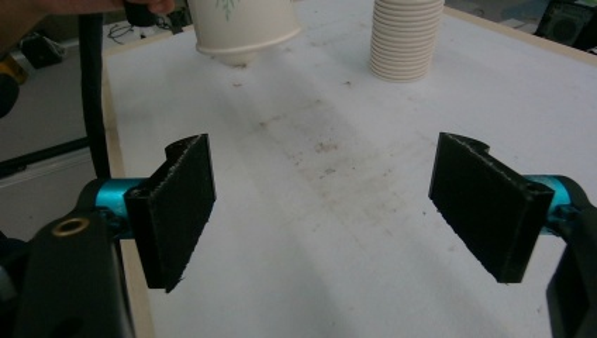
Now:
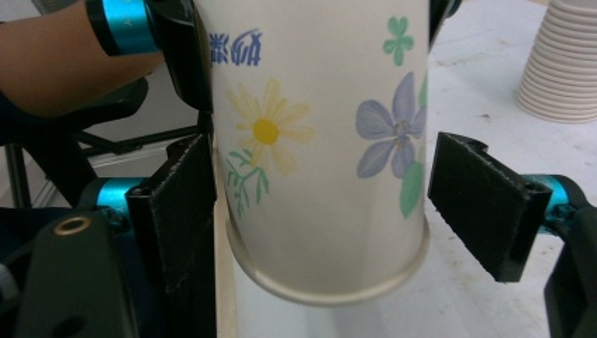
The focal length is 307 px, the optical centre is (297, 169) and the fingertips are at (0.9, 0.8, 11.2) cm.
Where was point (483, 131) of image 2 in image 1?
[347, 95]
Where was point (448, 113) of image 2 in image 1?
[319, 84]
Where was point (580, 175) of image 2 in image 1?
[411, 118]
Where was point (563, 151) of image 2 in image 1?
[401, 102]
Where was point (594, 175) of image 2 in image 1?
[419, 117]
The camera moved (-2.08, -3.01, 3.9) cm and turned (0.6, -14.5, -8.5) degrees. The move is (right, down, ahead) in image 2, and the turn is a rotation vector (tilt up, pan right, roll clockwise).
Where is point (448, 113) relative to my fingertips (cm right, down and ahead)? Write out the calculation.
Same point in image 1: (319, 84)
Lens distortion: small
Corrected for the turn = (319, 84) rotated by (-0.6, 14.5, 8.5) degrees = (413, 93)
Parallax in x = 413 - 448 = -35 px
Pixels from centre = 413 - 297 = 116 px
Depth = (focal length · move right - pixels from centre · move ahead) / parallax = (307 · (-2.08) - 116 · 3.9) / (-35) = (-638.56 - 452.4) / (-35) = -1090.96 / (-35) = 31.2 cm
Right of the camera = (x - centre x) · depth / focal length = (448 - 297) · 31.2 / 307 = 15.3 cm
Down from the camera = (y - centre y) · depth / focal length = (113 - 169) · 31.2 / 307 = -5.7 cm
From the fingertips = (right, down, depth) - fingertips = (15.3, -5.7, 31.2) - (0.9, 0.8, 11.2) = (14.4, -6.5, 20.0) cm
Between the fingers? no
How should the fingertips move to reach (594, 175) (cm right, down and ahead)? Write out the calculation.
Same point in image 1: (419, 117)
Lens distortion: small
Corrected for the turn = (419, 117) rotated by (-0.6, 14.5, 8.5) degrees = (529, 140)
Parallax in x = 529 - 594 = -65 px
Pixels from centre = 529 - 297 = 232 px
Depth = (focal length · move right - pixels from centre · move ahead) / parallax = (307 · (-2.08) - 232 · 3.9) / (-65) = (-638.56 - 904.8) / (-65) = -1543.36 / (-65) = 23.7 cm
Right of the camera ≈ 23.2 cm
Down from the camera ≈ 0.5 cm
From the fingertips = (right, down, depth) - fingertips = (23.2, 0.5, 23.7) - (0.9, 0.8, 11.2) = (22.3, -0.3, 12.5) cm
Between the fingers? no
